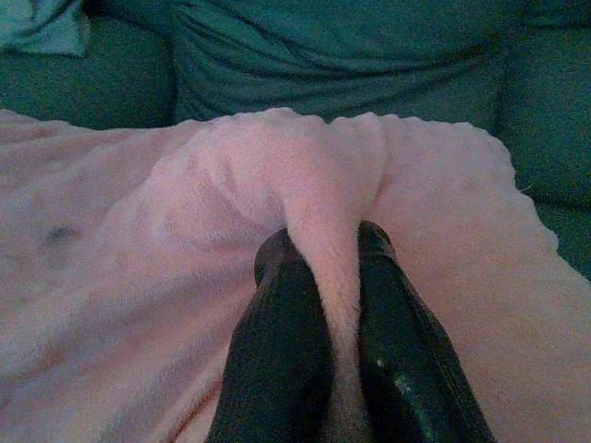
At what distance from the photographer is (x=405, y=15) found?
42.3 centimetres

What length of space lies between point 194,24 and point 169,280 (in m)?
0.488

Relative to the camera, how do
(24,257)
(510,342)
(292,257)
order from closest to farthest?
(292,257) < (510,342) < (24,257)

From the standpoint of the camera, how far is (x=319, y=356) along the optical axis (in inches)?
2.27

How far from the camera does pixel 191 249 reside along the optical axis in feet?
0.354

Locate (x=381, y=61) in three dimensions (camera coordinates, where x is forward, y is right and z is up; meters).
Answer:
(0.453, 0.105, 0.190)

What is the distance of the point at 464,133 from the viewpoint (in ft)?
0.613

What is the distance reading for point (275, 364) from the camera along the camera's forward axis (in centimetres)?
5.6

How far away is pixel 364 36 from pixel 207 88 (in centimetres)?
22.1

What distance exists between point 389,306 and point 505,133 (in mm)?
514

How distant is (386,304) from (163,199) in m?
0.084

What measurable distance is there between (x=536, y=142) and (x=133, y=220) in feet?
1.676

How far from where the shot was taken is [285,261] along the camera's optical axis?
68 millimetres

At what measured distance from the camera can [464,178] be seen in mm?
156

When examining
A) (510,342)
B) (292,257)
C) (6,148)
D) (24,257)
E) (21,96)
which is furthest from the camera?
(21,96)

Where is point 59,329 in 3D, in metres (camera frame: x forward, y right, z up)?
(0.094, -0.060, -0.028)

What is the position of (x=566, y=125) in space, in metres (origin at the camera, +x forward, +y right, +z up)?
(0.455, 0.331, 0.113)

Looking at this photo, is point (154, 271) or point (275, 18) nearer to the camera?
point (154, 271)

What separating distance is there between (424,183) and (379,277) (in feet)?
0.298

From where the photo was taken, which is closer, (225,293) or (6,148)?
(225,293)

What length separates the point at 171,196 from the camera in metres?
0.118

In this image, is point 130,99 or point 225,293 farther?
point 130,99

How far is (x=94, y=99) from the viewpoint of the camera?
0.474 m
